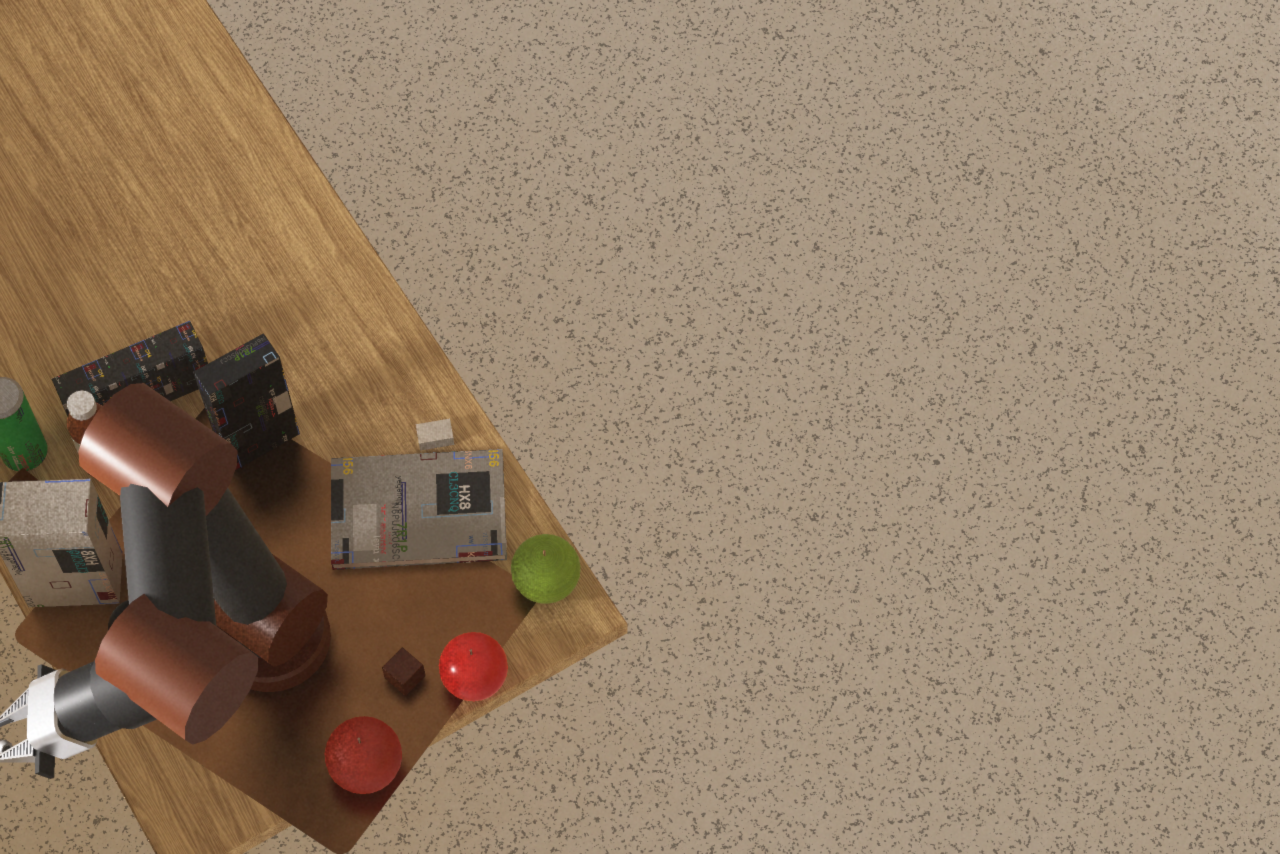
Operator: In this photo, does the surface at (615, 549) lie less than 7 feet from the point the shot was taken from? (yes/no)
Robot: no
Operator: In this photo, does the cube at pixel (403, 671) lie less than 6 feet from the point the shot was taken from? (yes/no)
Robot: no
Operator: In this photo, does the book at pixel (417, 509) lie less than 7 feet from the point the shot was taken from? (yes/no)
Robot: no
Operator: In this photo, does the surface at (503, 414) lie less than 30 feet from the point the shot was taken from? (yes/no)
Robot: yes
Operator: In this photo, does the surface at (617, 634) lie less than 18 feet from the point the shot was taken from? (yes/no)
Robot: yes
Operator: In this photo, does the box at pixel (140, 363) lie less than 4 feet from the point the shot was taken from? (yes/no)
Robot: no
